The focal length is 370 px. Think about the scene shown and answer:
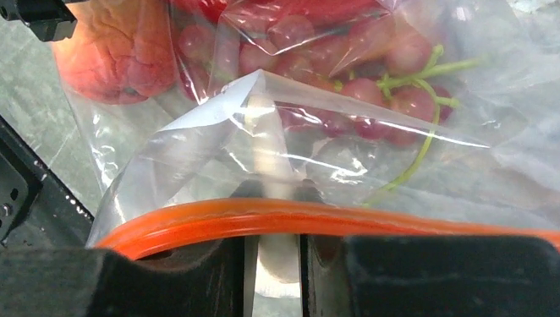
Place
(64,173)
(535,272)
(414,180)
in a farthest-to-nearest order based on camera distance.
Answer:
(64,173) > (414,180) > (535,272)

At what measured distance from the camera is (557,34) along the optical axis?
0.156 meters

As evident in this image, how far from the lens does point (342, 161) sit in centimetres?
19.8

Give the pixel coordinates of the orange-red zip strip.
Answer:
(436,223)

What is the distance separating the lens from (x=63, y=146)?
0.897ft

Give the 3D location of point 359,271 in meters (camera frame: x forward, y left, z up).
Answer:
(0.033, -0.007, -0.010)

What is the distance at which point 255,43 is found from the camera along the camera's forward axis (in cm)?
18.1

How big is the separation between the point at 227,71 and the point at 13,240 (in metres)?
0.248

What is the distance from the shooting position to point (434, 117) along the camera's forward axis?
0.179 m

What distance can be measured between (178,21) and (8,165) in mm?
190

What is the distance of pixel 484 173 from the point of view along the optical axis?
0.178m

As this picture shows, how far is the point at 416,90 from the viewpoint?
0.178m

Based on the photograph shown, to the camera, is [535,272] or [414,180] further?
[414,180]

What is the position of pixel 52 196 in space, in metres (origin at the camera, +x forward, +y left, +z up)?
(0.284, 0.172, -0.029)

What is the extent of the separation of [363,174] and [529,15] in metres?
0.109

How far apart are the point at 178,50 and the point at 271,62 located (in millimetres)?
52

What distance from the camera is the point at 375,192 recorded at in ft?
0.659

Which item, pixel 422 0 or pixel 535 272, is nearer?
pixel 535 272
